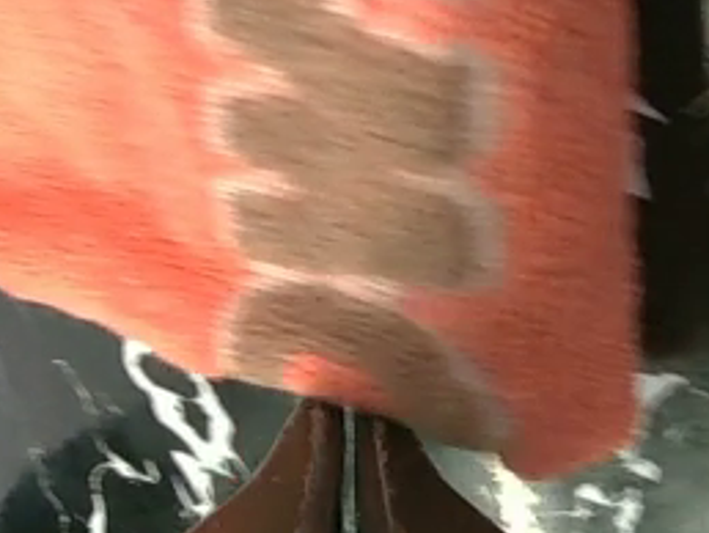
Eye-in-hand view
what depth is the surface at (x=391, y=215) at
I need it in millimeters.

114

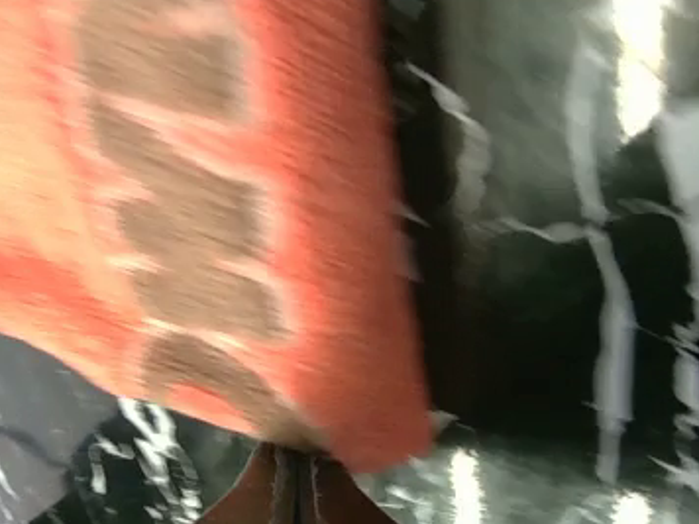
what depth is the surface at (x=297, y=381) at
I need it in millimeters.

110

